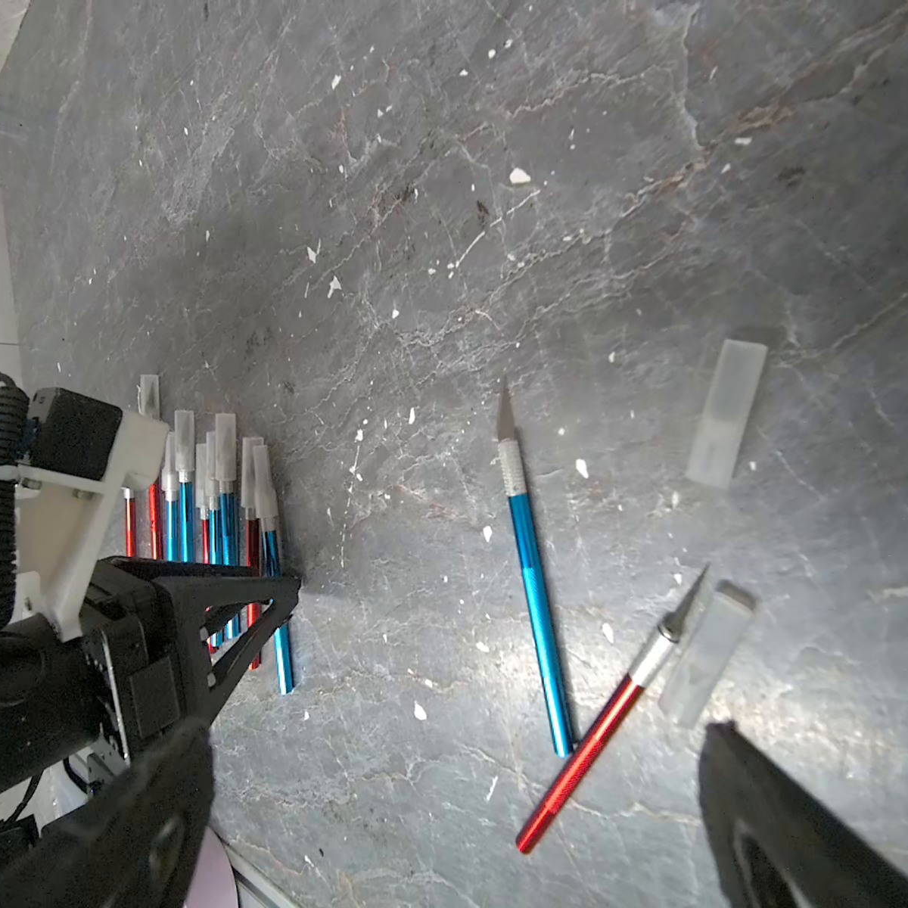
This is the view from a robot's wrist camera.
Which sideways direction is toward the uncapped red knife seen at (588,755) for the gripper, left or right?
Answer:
right
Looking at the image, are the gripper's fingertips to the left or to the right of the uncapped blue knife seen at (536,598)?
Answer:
left
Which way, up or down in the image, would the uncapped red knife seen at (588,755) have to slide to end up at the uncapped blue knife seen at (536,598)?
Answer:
up
